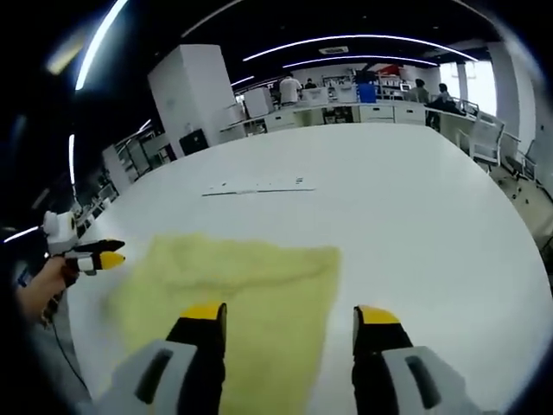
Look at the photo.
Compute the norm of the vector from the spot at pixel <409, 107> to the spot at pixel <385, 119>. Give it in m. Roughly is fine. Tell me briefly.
That's roughly 0.4 meters.
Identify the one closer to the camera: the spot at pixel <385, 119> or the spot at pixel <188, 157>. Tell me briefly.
The spot at pixel <188, 157> is closer.
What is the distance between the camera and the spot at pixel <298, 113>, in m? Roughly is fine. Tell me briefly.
Close to 2.0 meters.
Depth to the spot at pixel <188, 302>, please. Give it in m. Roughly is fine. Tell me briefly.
I'd say 0.2 meters.
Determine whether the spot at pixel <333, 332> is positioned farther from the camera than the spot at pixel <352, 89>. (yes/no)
no
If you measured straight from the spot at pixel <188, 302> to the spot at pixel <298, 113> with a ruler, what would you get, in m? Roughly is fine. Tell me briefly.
The distance is about 2.4 meters.
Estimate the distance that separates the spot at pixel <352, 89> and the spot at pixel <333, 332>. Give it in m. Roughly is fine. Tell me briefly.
Roughly 2.3 meters.
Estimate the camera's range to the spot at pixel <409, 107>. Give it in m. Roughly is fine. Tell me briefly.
Around 1.4 meters.
